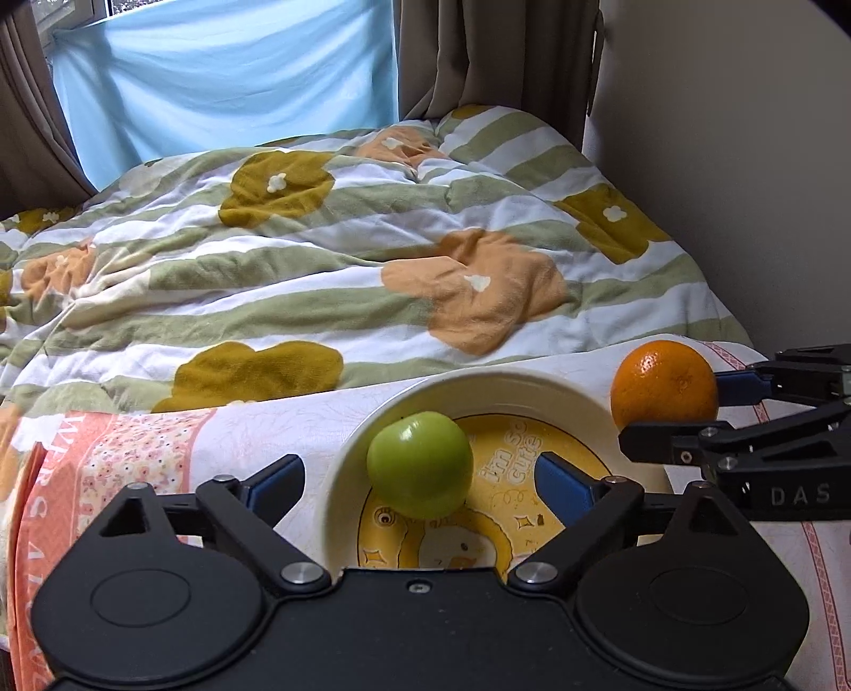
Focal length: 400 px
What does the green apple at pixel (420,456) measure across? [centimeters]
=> 5.4
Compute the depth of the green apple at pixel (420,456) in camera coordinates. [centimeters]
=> 18.9
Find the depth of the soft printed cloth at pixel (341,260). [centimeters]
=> 63.7
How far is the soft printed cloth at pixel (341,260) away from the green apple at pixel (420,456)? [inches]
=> 20.4
